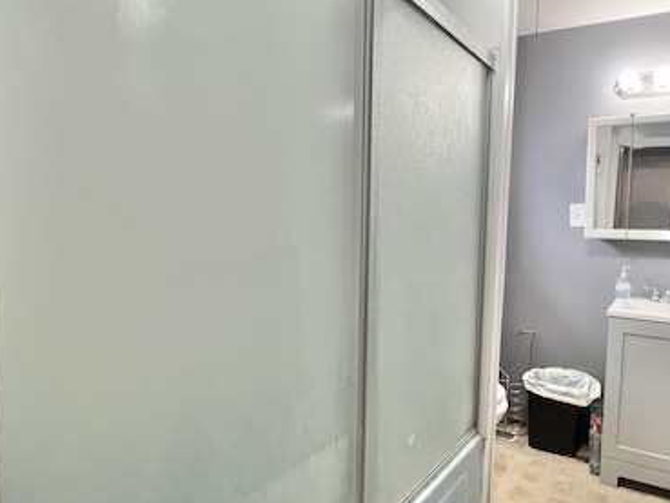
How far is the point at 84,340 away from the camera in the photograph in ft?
2.24

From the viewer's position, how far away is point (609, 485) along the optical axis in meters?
1.89

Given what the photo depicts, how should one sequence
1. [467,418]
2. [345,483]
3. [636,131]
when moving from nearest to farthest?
[345,483] < [467,418] < [636,131]

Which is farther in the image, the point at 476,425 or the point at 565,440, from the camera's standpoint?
the point at 565,440

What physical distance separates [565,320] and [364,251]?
1842 millimetres

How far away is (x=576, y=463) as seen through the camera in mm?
2083

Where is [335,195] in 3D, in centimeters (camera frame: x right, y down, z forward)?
(1, -12, 101)

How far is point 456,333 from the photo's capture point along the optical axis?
1.54 m

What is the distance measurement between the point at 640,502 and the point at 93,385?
2.18 metres

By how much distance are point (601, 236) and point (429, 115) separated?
1527 millimetres

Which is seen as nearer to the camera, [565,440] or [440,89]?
[440,89]

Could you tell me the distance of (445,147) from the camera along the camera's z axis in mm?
1368

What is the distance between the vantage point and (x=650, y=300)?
82.1 inches

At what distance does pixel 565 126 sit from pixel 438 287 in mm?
1578

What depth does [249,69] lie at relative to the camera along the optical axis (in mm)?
836

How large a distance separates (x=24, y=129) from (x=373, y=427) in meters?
0.93

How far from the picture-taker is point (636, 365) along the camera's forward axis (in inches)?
71.6

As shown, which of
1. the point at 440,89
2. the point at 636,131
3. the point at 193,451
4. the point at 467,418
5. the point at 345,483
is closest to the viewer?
the point at 193,451

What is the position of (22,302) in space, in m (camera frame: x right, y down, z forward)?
(-0.36, 0.06, 0.63)

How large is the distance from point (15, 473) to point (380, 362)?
29.2 inches

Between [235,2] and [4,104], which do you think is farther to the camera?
[235,2]

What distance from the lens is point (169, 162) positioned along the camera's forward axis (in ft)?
2.45

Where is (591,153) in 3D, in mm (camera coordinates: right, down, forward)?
(1361, -519, 2201)
